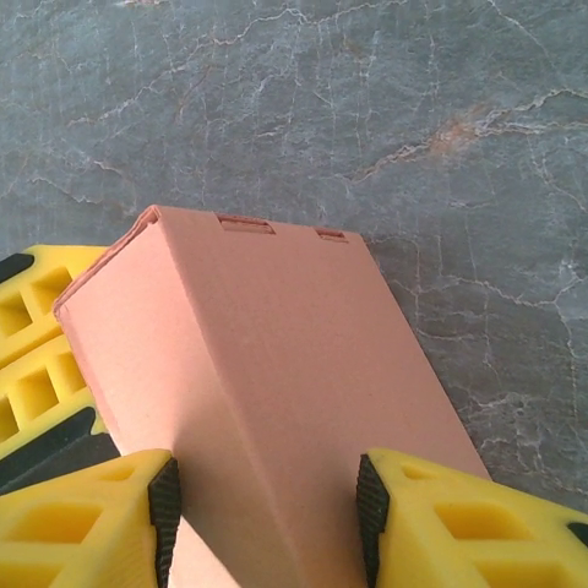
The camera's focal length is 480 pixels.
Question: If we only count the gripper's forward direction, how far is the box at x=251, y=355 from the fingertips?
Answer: About 8 mm

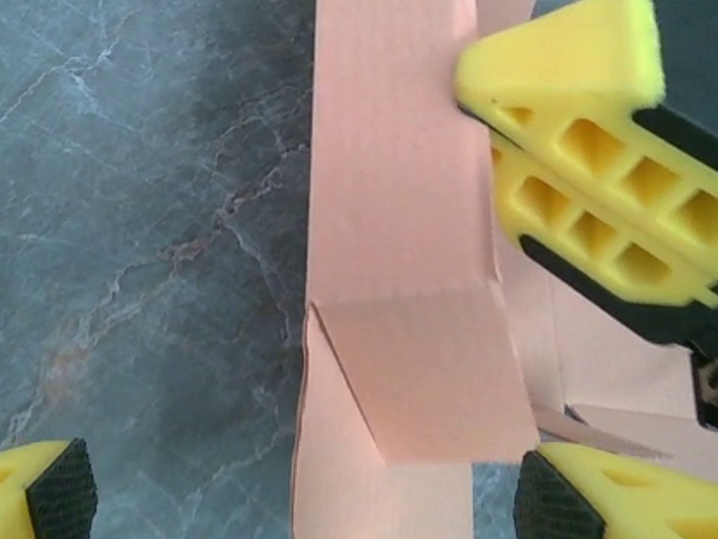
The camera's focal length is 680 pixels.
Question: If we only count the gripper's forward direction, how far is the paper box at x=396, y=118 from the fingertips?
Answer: About 64 mm

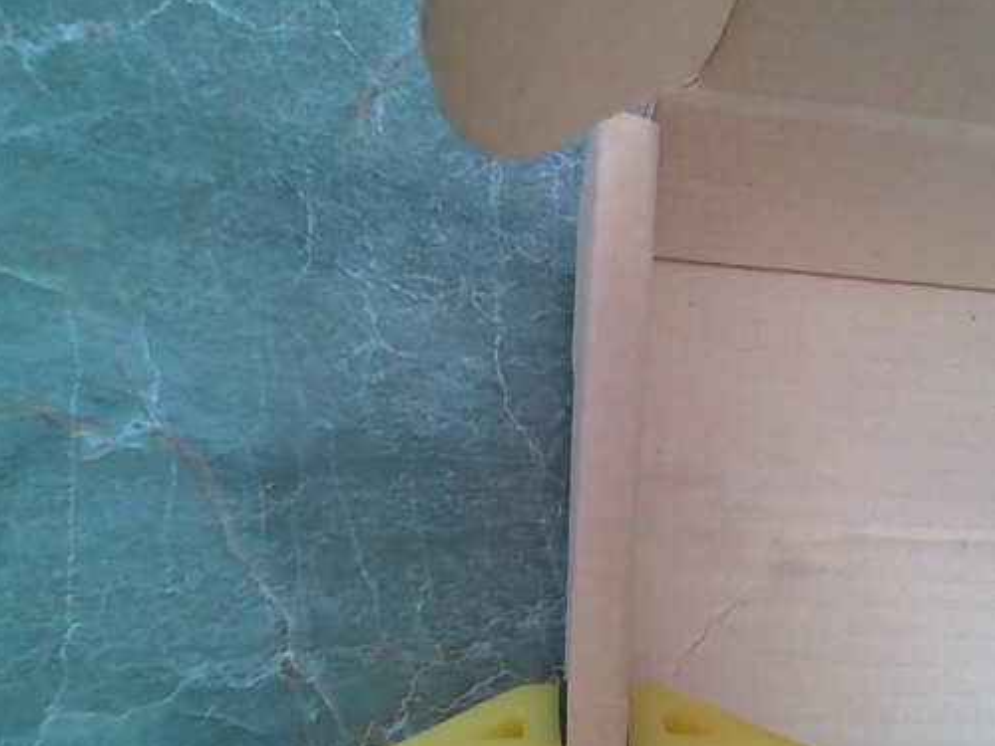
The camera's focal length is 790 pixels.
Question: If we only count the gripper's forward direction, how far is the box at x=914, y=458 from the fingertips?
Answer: About 43 mm

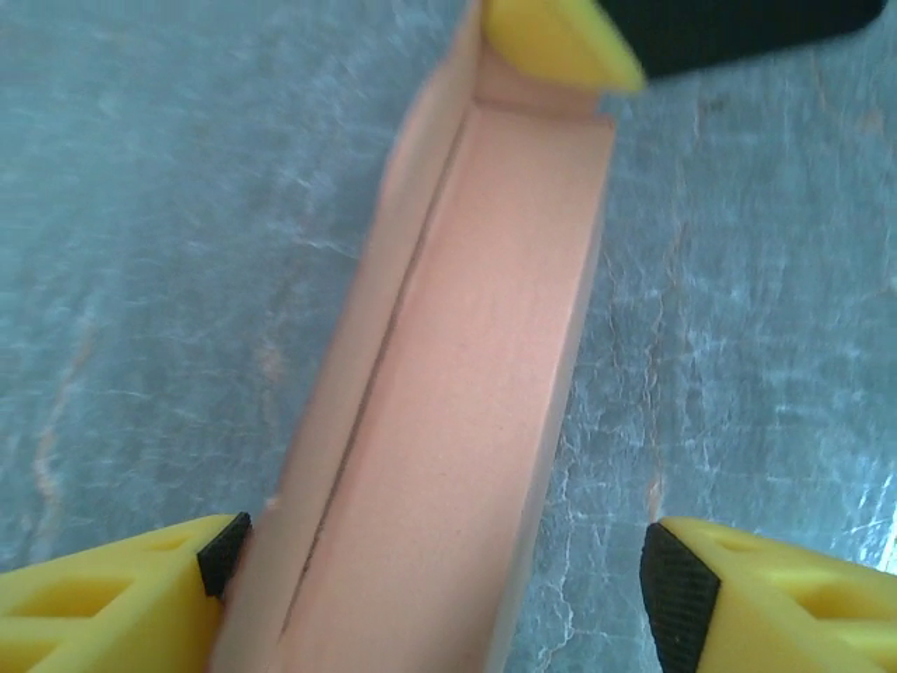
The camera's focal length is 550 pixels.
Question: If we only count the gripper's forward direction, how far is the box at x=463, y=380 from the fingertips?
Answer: About 32 mm

